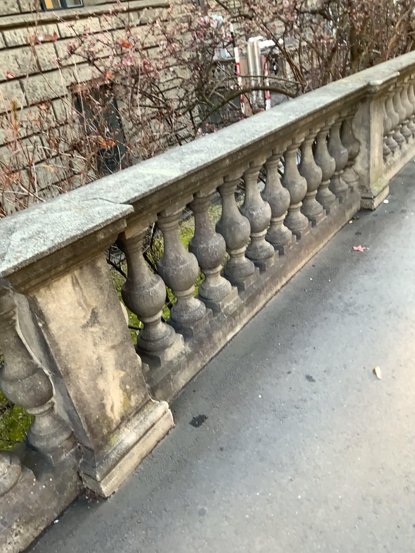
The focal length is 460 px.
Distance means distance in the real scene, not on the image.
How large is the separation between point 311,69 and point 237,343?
2740mm

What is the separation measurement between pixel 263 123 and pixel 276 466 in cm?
181

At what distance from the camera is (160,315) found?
7.25ft

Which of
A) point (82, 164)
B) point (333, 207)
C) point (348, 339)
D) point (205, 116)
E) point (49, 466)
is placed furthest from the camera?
point (205, 116)

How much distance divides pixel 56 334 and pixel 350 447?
48.1 inches

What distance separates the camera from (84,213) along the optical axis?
62.2 inches

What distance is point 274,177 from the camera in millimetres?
2859

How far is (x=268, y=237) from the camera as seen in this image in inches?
113

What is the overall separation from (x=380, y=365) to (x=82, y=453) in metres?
1.42

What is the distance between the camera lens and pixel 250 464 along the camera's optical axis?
1811 mm

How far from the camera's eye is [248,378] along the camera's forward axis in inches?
89.5

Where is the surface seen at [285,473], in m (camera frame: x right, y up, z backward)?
(0.30, -0.78, -1.76)

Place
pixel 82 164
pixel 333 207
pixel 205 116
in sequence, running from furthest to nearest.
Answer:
1. pixel 205 116
2. pixel 333 207
3. pixel 82 164

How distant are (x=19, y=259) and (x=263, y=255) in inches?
69.7

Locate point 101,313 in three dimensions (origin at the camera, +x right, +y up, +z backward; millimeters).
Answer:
(-386, -157, -1681)

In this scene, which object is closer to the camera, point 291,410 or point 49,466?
point 49,466

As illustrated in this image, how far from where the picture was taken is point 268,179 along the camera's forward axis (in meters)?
2.81

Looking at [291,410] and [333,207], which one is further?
[333,207]

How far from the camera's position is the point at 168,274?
2.17 meters

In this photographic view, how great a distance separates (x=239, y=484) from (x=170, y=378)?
0.62m

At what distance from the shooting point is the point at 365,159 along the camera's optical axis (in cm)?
397

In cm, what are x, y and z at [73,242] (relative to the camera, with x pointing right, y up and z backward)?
(-41, 9, -141)
